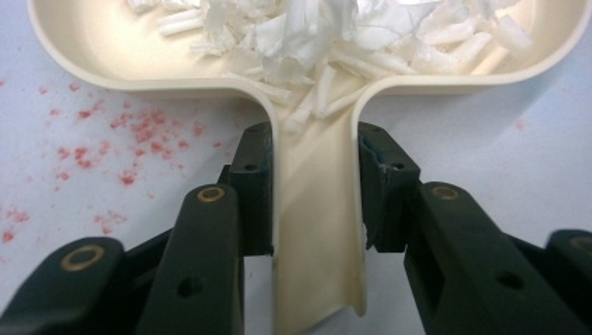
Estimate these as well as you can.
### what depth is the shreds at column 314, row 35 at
About 9.7 centimetres

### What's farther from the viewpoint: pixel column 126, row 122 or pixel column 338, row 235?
Pixel column 126, row 122

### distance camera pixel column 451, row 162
About 11.6 centimetres

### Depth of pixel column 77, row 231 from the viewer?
About 11.8 centimetres

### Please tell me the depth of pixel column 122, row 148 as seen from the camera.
About 11.8 centimetres

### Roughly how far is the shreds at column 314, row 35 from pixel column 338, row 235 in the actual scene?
About 6.4 centimetres

